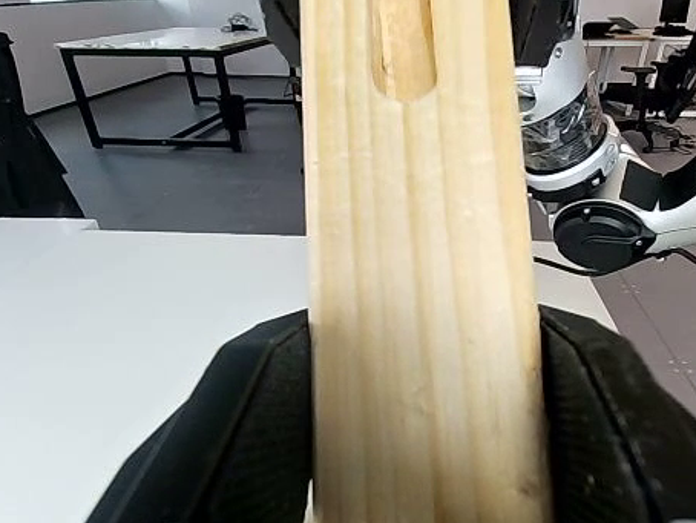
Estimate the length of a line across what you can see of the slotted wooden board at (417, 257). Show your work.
True span ≈ 3.9 cm
Edges: (311, 260), (530, 254)
Apparent span = √((530 - 311)² + (260 - 254)²) = 219 px
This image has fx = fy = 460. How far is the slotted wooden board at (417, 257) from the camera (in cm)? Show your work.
Depth = focal length · true span / apparent span = 460 · 3.9 / 219 = 8.2 cm
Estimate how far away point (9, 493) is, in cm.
35.8
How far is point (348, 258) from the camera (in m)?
0.08
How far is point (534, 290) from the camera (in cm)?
8.1
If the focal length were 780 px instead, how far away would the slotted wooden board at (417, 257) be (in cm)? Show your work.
Depth = focal length · true span / apparent span = 780 · 3.9 / 219 = 13.9 cm
